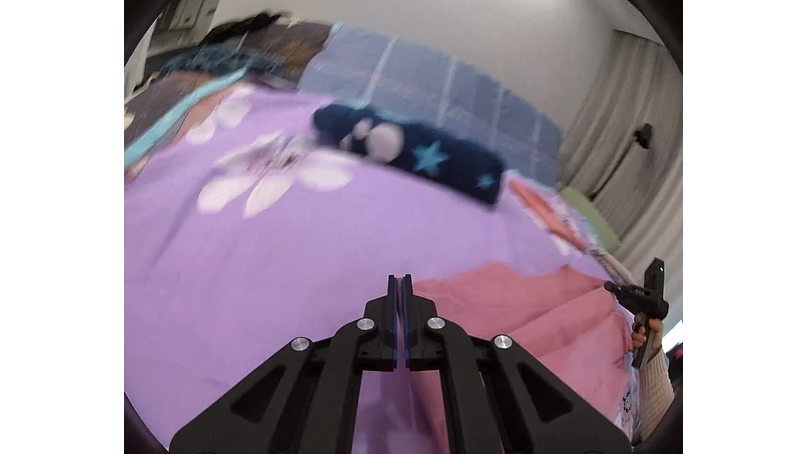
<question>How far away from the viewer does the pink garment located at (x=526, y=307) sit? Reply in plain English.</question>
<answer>Looking through the camera, the pink garment located at (x=526, y=307) is about 0.196 meters away.</answer>
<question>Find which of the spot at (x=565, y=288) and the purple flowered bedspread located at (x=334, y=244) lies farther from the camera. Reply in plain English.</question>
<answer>Between the spot at (x=565, y=288) and the purple flowered bedspread located at (x=334, y=244), the one lying at greater depth is the spot at (x=565, y=288).</answer>
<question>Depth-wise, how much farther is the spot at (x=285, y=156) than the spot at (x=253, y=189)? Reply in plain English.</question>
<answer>Relative to the spot at (x=253, y=189), the spot at (x=285, y=156) is further back by 0.083 meters.</answer>
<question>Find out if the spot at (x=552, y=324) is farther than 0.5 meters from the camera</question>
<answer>no</answer>
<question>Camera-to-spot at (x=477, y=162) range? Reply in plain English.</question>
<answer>The spot at (x=477, y=162) sits 0.314 meters from the camera.</answer>
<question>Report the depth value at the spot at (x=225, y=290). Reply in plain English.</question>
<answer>The picture puts the spot at (x=225, y=290) at a depth of 0.111 meters.</answer>
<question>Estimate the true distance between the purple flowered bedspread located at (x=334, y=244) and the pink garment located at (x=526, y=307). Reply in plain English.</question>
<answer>The straight-line distance between the purple flowered bedspread located at (x=334, y=244) and the pink garment located at (x=526, y=307) is 0.211 meters.</answer>
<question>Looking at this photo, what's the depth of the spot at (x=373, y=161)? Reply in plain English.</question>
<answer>The camera is separated from the spot at (x=373, y=161) by 0.353 meters.</answer>
